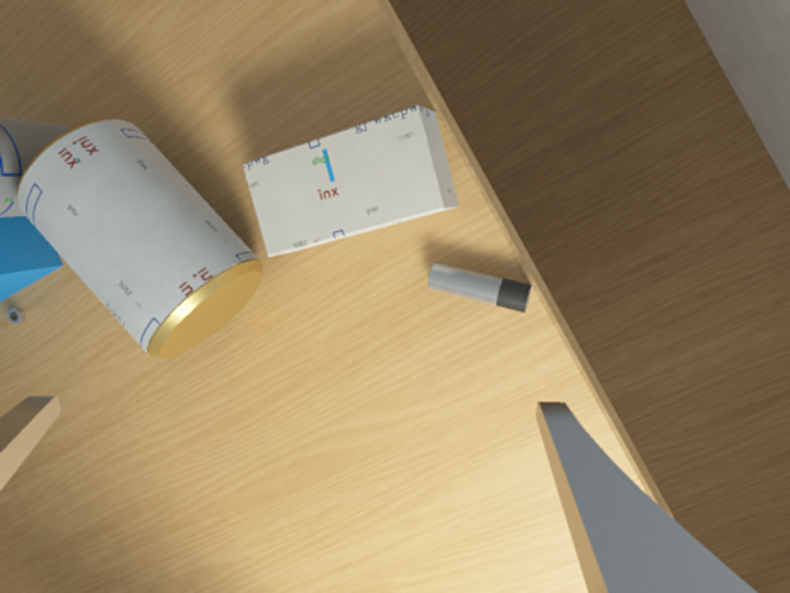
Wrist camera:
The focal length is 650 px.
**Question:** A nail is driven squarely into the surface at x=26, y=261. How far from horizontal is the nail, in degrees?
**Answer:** 0

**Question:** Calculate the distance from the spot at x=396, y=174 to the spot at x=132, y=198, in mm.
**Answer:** 127

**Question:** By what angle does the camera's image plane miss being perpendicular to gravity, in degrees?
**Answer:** 20

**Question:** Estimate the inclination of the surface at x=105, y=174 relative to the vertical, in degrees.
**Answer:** 48

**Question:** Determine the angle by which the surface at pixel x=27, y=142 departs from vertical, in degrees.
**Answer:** 0

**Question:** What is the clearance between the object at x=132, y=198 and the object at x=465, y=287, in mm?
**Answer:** 88

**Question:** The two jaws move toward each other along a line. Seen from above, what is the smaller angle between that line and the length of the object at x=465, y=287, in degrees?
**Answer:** 11

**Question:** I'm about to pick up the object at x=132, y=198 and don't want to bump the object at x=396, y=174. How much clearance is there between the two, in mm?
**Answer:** 8

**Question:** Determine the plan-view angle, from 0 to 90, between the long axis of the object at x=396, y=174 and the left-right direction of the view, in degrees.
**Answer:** 15

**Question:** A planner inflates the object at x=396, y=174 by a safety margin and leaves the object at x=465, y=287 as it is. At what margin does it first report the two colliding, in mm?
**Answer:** 24

